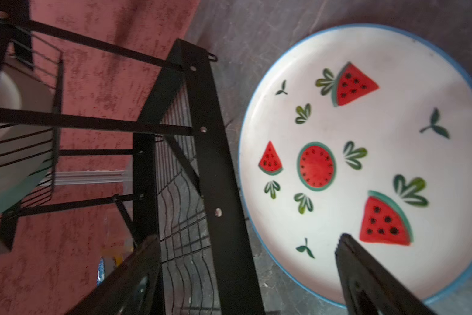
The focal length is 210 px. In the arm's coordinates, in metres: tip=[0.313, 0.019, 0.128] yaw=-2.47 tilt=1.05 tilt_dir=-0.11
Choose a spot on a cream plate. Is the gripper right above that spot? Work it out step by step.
Cream plate: pixel (381, 163)
Going straight down, the gripper lands at: (350, 216)
Offset right in the image ≈ 0.026 m
Offset up in the image ≈ 0.038 m
Image right, in the arm's axes = (cos(yaw), sin(yaw)) = (cos(-2.47), sin(-2.47)) = (-0.783, -0.622)
Image up, in the arm's axes = (-sin(yaw), cos(yaw)) = (0.622, -0.783)
Move = offset right × image right + offset up × image up = 0.026 × (-0.783, -0.622) + 0.038 × (0.622, -0.783) = (0.003, -0.046) m
New position = tip + move = (0.313, 0.019) + (0.003, -0.046) = (0.316, -0.027) m
Length of the move = √(0.003² + (-0.046)²) = 0.046 m
Lined up (within 0.02 m)? 0.046 ≥ 0.02, so no
